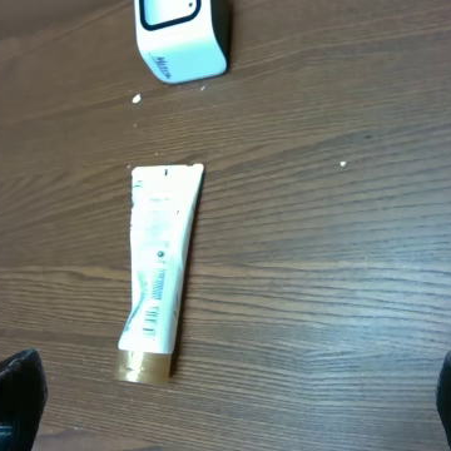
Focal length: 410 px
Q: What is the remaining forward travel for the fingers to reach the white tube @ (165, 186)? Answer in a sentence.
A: Along where the gripper points, the separation between its tips and the white tube is 12.8 in.
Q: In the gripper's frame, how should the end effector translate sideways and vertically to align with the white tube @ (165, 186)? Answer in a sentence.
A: The sideways and vertical offset from the gripper's axis to the white tube @ (165, 186) is 3.1 in to the left and 2.7 in down.
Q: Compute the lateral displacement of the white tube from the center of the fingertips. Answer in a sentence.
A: With respect to the gripper tips, the lateral displacement of the white tube is 3.1 in to the left.
